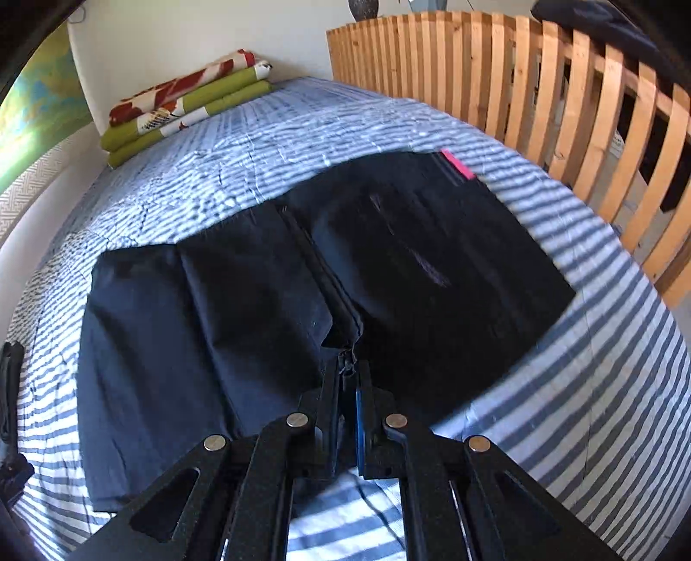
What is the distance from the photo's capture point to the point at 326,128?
406mm

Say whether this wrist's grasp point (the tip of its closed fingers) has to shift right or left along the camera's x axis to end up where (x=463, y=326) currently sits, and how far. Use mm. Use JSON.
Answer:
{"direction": "right", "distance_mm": 76}

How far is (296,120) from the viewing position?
18.26 inches

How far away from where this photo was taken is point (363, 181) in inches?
9.40

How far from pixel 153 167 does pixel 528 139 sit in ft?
2.956

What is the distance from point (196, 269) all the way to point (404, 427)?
0.630 ft

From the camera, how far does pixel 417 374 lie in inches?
5.90

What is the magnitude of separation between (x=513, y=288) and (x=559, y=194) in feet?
0.695

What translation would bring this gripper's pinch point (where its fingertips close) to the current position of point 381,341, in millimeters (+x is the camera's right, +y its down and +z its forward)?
(20, -12, 27)

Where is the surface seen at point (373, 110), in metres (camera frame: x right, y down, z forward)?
(0.056, -0.395, 0.455)

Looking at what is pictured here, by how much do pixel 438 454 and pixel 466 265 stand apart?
0.532ft

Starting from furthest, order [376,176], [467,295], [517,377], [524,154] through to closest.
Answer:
1. [524,154]
2. [376,176]
3. [467,295]
4. [517,377]

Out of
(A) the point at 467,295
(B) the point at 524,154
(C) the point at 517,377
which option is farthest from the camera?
(B) the point at 524,154

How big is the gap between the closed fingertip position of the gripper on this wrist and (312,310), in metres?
0.057

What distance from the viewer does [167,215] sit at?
319 millimetres

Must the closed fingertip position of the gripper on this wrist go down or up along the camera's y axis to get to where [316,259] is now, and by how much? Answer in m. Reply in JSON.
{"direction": "up", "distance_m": 0.067}

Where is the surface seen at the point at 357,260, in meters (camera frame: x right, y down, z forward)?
(0.008, -0.028, 0.187)

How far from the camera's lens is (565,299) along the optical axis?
0.170 metres

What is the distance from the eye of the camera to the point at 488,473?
0.051 meters

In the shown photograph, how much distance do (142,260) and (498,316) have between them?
312 mm

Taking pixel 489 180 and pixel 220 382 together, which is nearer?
pixel 220 382

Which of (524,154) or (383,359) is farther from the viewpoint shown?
(524,154)

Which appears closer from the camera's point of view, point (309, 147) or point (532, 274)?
point (532, 274)

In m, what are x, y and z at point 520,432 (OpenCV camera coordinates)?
(0.107, 0.081, 0.125)

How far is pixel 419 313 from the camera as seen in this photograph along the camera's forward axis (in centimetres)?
16.9

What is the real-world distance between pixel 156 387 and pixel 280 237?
0.501 ft

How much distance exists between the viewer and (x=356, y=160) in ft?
0.829
